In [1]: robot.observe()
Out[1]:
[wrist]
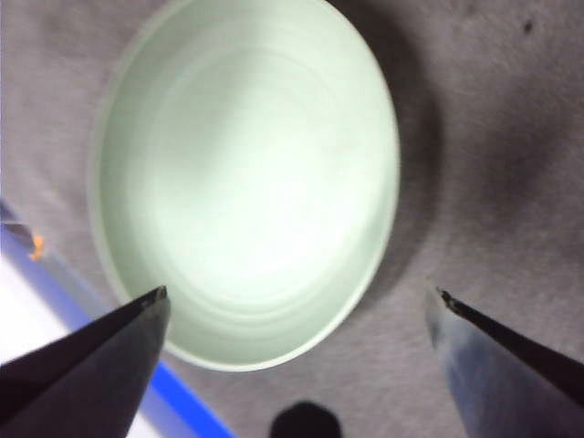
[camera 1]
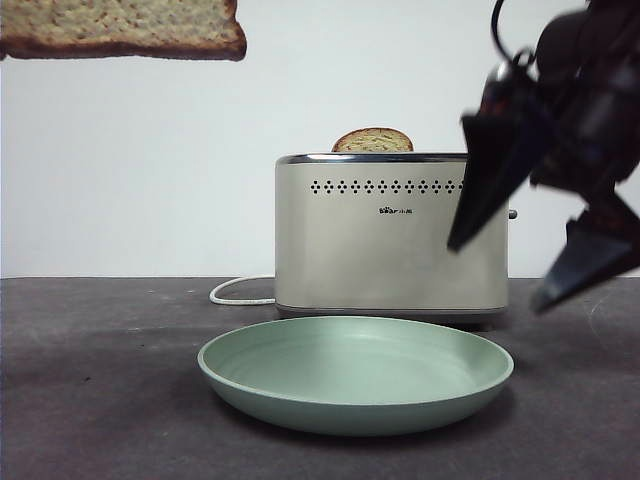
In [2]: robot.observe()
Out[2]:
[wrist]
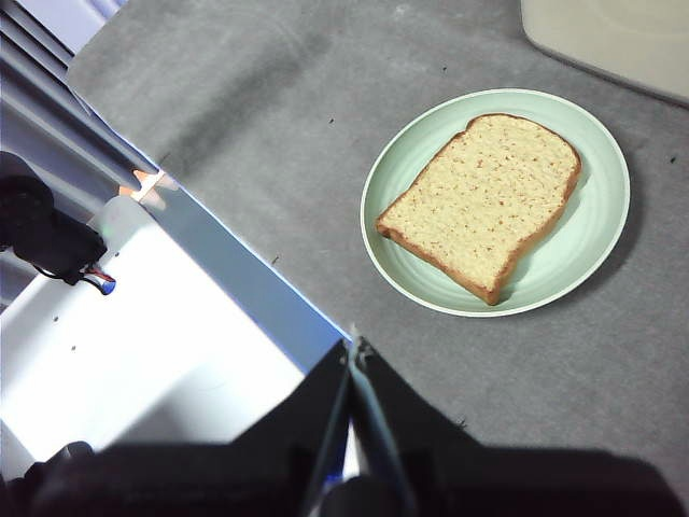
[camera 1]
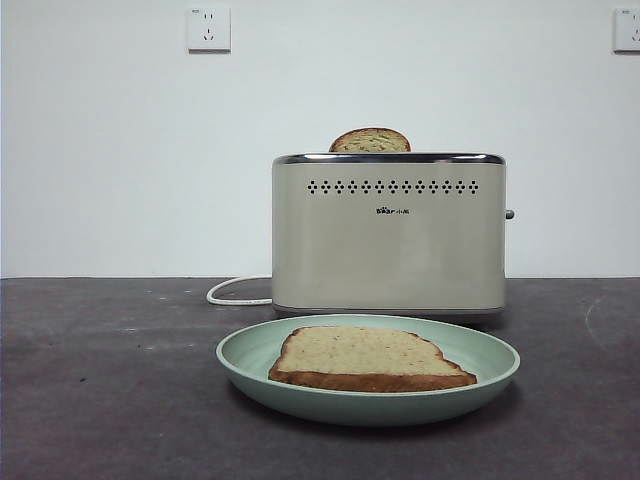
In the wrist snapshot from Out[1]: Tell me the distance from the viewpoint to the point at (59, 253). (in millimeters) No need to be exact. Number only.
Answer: 331
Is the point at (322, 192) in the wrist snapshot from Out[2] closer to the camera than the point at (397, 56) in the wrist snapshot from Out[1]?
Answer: no
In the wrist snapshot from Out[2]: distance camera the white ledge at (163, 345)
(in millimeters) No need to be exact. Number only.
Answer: 455
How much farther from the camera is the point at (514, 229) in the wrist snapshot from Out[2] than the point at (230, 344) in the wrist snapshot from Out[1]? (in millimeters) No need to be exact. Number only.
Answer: 136
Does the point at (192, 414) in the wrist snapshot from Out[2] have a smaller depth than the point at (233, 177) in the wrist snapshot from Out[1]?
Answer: no
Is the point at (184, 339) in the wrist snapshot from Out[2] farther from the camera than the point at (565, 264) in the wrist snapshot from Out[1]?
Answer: yes
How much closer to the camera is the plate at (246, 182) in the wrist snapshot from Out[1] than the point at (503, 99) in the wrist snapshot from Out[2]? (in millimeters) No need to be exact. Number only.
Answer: 175
